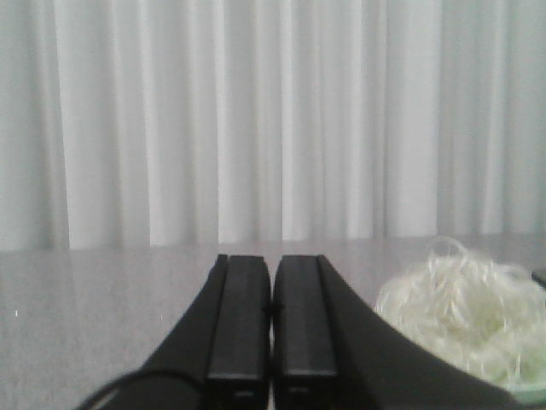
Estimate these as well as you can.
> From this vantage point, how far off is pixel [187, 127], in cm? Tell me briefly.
Around 80.9 cm.
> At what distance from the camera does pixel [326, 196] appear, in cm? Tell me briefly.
About 83.7 cm from the camera.
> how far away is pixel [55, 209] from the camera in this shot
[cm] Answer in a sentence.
The camera is 84.5 cm from pixel [55, 209].
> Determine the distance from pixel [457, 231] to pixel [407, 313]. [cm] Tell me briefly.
Roughly 50.8 cm in a straight line.
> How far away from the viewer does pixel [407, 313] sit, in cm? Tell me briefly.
40.4 cm from the camera.
